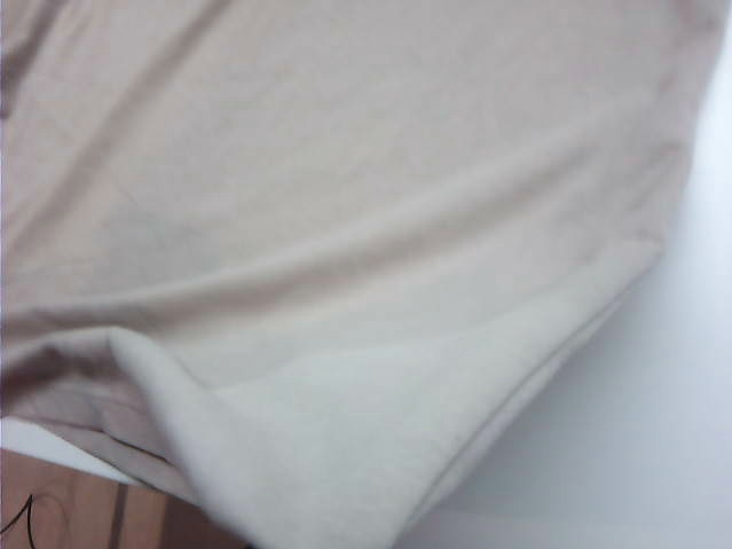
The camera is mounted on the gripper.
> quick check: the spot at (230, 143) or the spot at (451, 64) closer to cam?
Between the spot at (230, 143) and the spot at (451, 64), the one that comes first in depth is the spot at (451, 64).
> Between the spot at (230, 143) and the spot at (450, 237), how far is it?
The straight-line distance between the spot at (450, 237) and the spot at (230, 143) is 15.4 cm.
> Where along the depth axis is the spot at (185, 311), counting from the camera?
The camera sees the spot at (185, 311) at a depth of 29.4 cm.
